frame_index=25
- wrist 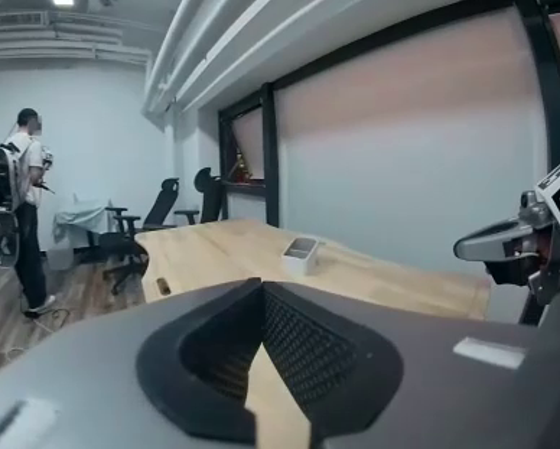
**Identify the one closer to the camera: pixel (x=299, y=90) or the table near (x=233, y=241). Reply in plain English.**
The table near (x=233, y=241) is nearer.

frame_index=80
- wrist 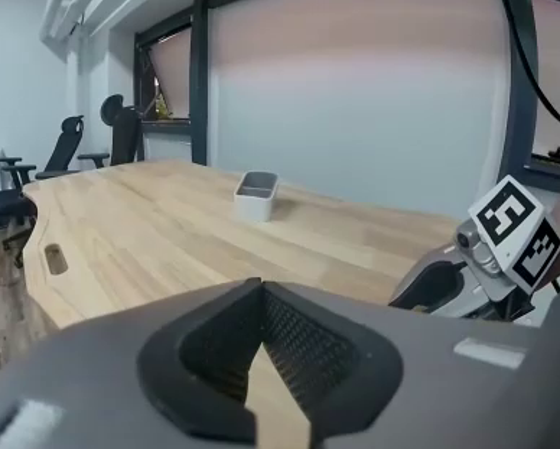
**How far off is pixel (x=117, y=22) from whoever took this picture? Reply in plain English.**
Approximately 1.00 m.

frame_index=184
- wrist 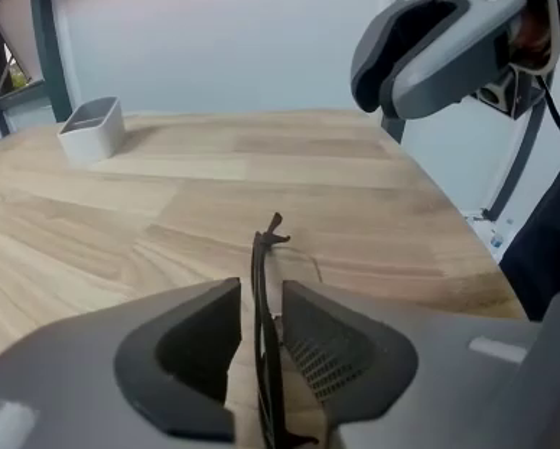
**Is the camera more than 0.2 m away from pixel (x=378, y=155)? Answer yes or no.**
yes

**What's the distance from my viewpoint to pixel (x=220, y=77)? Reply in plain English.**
It's about 0.76 m away.

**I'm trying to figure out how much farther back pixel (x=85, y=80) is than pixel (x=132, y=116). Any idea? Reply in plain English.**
Depth difference is 0.23 m.

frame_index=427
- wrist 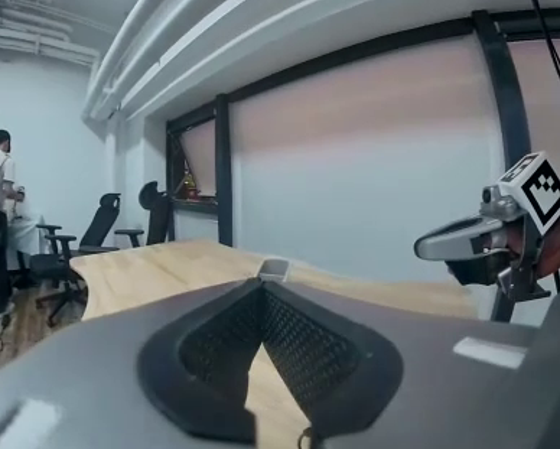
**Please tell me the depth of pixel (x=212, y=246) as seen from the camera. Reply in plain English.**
I'd say 1.22 m.

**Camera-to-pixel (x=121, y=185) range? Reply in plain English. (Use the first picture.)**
Depth: 2.66 m.

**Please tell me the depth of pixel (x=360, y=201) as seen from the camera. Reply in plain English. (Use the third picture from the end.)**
Pixel (x=360, y=201) sits about 1.08 m away.

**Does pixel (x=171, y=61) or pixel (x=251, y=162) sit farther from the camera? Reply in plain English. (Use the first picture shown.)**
Pixel (x=251, y=162), I'd say.

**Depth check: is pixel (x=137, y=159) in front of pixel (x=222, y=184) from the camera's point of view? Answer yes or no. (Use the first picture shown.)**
no

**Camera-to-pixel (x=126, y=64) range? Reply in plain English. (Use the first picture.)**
I'd say 2.21 m.

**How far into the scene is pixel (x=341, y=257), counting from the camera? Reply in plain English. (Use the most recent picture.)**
Somewhere near 1.25 m.

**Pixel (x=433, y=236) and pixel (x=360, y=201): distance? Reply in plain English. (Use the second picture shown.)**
It comes to 0.61 m.

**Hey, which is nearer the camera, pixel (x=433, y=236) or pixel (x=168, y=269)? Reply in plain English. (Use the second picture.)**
That's pixel (x=168, y=269).

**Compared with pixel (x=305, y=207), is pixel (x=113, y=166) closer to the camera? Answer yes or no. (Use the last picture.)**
no

